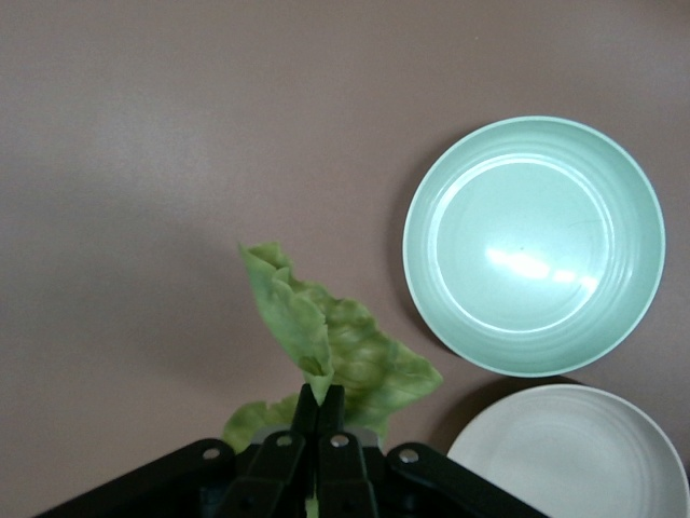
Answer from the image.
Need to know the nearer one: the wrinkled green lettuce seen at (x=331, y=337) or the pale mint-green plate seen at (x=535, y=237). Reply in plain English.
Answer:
The wrinkled green lettuce, it seems.
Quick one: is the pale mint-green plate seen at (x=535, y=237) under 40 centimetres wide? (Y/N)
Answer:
Y
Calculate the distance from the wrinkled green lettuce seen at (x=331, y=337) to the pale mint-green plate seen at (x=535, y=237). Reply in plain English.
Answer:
Roughly 24.0 centimetres in a straight line.
